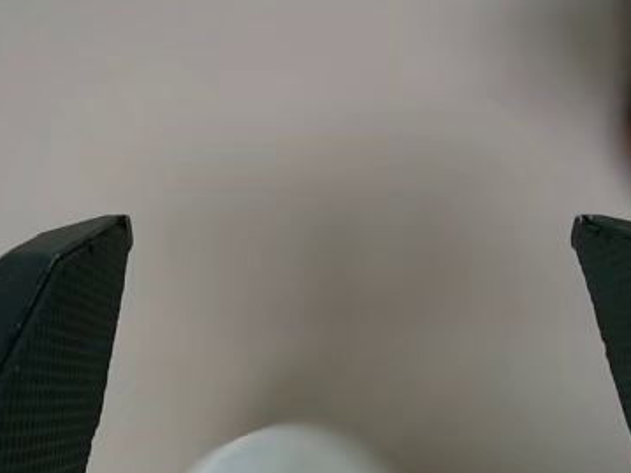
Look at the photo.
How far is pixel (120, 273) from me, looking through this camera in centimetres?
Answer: 9.9 cm
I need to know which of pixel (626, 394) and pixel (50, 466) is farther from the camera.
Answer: pixel (626, 394)
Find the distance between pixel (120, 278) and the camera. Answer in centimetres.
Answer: 10.0 cm
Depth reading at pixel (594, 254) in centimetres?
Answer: 10.2 cm
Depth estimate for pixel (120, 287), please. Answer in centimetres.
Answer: 10.0 cm
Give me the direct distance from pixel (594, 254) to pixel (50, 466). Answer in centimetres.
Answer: 7.7 cm
